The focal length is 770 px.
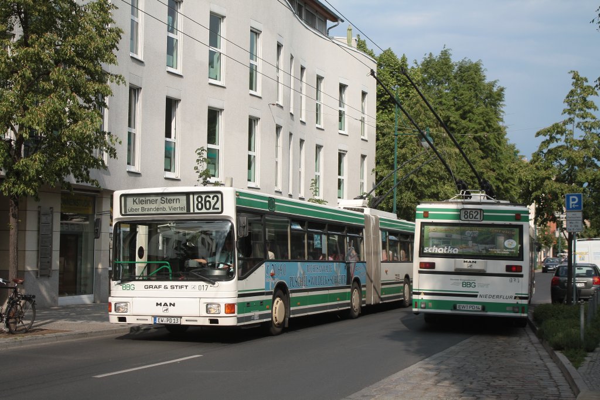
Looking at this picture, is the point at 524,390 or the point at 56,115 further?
the point at 56,115

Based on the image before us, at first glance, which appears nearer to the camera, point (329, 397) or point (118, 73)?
point (329, 397)

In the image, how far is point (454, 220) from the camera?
17.2 m

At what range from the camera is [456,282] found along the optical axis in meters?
16.9

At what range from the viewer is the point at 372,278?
22.5 meters

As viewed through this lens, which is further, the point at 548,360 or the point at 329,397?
the point at 548,360

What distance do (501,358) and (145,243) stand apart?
6.63 metres

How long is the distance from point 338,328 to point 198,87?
12.9m

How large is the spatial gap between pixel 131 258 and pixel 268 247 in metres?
2.80

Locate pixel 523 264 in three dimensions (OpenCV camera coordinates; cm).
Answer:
(481, 139, 1653)

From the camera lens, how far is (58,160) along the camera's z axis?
1430cm

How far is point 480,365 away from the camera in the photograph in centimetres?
1162

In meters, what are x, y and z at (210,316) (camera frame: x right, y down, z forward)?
(-1.60, 2.06, 13.64)

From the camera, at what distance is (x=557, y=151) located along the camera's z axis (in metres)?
25.8

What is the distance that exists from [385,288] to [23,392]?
16171 millimetres

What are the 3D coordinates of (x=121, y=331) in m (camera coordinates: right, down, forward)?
(-3.76, 2.76, 16.22)

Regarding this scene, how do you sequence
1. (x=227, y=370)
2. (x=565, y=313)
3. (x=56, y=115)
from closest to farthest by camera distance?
(x=227, y=370), (x=56, y=115), (x=565, y=313)

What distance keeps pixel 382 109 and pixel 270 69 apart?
23848mm

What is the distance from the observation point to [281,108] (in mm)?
33125

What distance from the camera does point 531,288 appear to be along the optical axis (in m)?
23.1

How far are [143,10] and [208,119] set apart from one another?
5.03 metres

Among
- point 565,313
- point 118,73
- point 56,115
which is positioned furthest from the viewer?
point 118,73

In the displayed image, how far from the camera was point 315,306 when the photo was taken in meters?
17.9
